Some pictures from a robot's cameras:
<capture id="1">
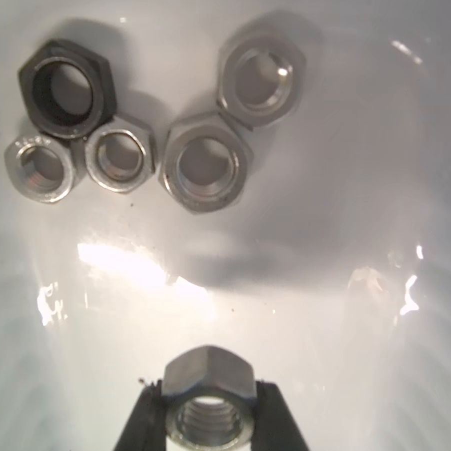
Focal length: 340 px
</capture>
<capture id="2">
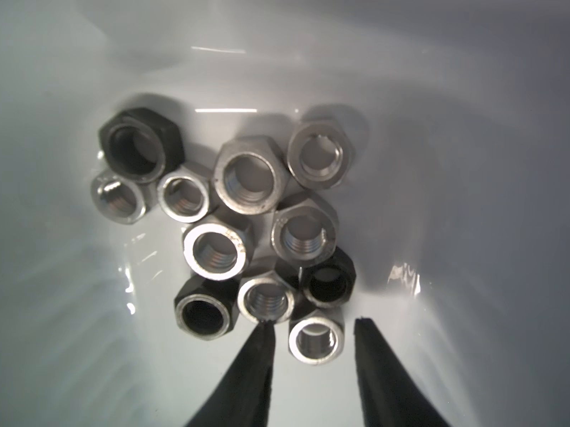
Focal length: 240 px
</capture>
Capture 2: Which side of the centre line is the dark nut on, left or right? left
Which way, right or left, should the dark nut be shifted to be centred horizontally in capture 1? right
